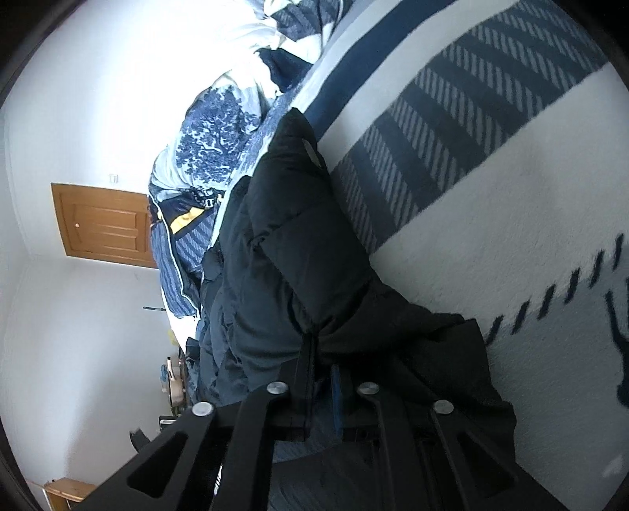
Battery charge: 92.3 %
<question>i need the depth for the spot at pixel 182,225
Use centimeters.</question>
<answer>72.8 centimetres</answer>
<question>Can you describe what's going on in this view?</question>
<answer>A black gripper is reaching toward a dark padded jacket lying on a patterned blanket in white, grey and navy. Other blue and white fabrics are piled nearby. White walls and a brown wooden door are in the background, and the picture appears turned on its side.</answer>
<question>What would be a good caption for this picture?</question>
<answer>A black gripper reaches for a dark puffy jacket on a patterned blanket.</answer>
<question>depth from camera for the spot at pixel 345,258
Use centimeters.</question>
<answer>12.8 centimetres</answer>
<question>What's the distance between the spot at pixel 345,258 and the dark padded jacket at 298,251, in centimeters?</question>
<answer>2.6 centimetres</answer>
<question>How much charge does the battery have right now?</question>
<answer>92.3 %</answer>
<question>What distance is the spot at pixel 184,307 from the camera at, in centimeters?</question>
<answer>82.2 centimetres</answer>
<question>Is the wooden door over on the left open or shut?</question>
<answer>It looks shut.</answer>
